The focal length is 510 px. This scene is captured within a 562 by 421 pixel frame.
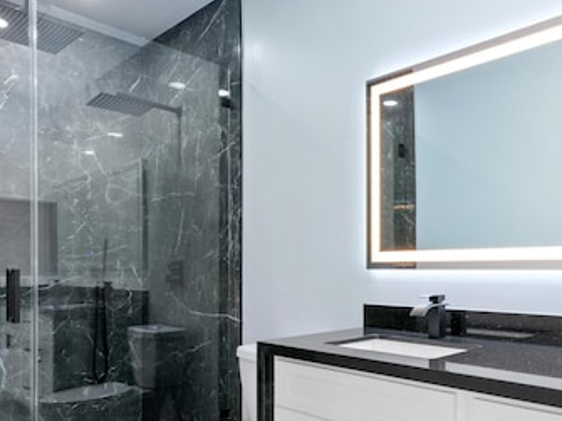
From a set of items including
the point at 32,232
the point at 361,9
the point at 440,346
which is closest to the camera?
the point at 440,346

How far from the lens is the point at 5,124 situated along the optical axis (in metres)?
3.15

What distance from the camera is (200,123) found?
3188 mm

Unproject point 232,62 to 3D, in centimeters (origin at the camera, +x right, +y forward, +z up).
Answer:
(-25, 306, 82)

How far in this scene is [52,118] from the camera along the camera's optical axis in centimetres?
305

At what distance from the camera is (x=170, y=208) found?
318cm

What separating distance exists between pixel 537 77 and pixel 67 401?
9.41 ft

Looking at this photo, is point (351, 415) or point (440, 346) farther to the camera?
point (440, 346)

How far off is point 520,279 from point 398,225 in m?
0.55

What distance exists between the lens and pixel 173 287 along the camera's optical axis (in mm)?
3108

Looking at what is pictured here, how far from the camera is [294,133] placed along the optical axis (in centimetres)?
257

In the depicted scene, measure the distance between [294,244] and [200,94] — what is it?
3.98 ft

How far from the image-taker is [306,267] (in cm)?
243

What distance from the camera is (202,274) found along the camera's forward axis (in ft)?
10.00

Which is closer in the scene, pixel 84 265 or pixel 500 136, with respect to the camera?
pixel 500 136

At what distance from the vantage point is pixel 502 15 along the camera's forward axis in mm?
1778

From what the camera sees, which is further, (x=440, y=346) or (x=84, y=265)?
(x=84, y=265)

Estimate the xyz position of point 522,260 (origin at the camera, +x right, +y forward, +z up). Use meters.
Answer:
(0.82, 1.64, -0.17)

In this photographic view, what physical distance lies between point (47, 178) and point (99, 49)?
2.79ft

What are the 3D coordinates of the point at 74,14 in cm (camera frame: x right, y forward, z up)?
(-118, 333, 113)

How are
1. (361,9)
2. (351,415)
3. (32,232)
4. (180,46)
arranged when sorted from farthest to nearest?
1. (180,46)
2. (32,232)
3. (361,9)
4. (351,415)

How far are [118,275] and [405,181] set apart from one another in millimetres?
1860

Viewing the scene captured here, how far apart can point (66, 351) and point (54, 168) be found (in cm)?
102
